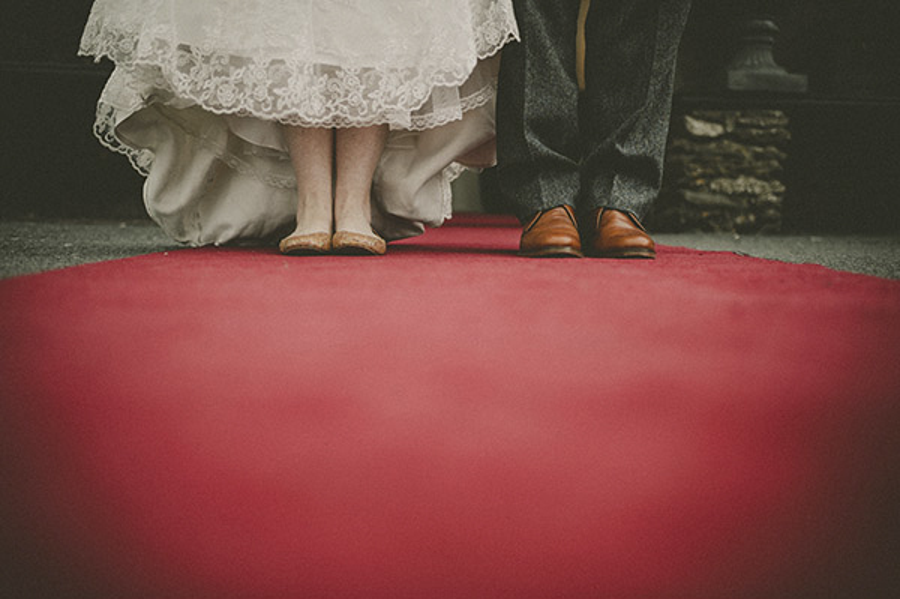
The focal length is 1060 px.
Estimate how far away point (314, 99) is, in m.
1.734
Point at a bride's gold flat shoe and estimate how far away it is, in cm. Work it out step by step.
Pixel: (306, 243)
Opposite edges: (278, 246), (330, 242)
Span in pixels = √((330 - 278)² + (246 - 242)²) = 52 px
Real span ≈ 8.7 cm
Depth = focal length × real span / span in pixels = 1060 × 8.7 / 52 = 177.3 cm
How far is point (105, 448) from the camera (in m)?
0.994
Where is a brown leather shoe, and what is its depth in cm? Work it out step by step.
Pixel: (618, 236)
Opposite edges: (591, 221), (654, 251)
Span in pixels = √((654 - 591)² + (251 - 221)²) = 70 px
Real span ≈ 11.7 cm
Depth = focal length × real span / span in pixels = 1060 × 11.7 / 70 = 177.2 cm
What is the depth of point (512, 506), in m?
0.961
